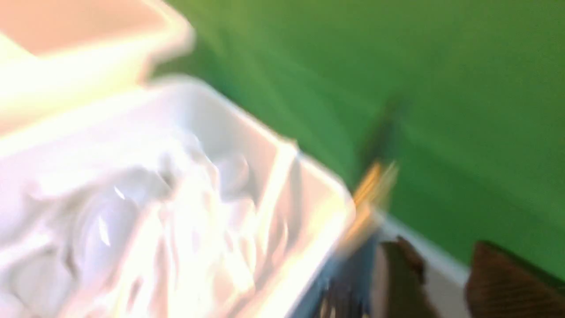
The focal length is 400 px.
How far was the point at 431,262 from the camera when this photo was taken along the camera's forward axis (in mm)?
365

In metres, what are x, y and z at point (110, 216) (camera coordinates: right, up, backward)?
(-0.132, -0.036, -0.294)

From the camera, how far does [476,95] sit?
298mm

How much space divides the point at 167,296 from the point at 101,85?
186 millimetres

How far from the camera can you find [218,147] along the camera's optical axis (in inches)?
15.77

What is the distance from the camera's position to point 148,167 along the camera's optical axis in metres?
0.337

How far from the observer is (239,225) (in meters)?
0.348

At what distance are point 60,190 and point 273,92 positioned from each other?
0.202 meters

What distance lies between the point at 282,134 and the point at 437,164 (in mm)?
153

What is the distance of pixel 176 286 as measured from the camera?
288mm

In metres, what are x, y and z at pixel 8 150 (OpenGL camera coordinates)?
(-0.184, 0.011, -0.262)

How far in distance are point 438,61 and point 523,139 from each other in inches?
3.31

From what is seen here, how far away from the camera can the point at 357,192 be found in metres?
0.383

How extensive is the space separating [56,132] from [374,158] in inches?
10.08

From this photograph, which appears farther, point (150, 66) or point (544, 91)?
point (150, 66)

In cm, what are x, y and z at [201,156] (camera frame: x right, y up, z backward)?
(-8.2, 1.0, -37.1)

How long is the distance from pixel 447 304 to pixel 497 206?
9.8cm

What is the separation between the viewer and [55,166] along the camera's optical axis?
291mm

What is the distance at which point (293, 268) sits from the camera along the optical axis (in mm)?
286
